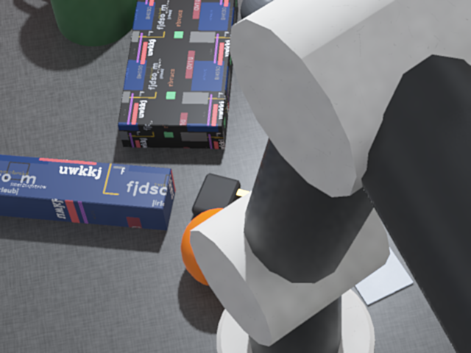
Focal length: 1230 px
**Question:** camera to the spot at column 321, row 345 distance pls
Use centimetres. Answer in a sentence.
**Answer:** The depth of the spot at column 321, row 345 is 97.9 cm.

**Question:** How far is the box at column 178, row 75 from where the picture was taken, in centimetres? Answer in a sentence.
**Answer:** The box at column 178, row 75 appears at a camera distance of 120.0 cm.

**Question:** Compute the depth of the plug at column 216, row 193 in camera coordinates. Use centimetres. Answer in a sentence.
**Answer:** The camera is separated from the plug at column 216, row 193 by 114.8 cm.

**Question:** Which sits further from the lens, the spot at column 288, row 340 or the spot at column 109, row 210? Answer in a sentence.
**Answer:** Of the spot at column 109, row 210 and the spot at column 288, row 340, the more distant from the viewpoint is the spot at column 109, row 210.

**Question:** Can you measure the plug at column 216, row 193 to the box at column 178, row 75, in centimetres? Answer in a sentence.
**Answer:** The distance from the plug at column 216, row 193 to the box at column 178, row 75 is 13.1 cm.

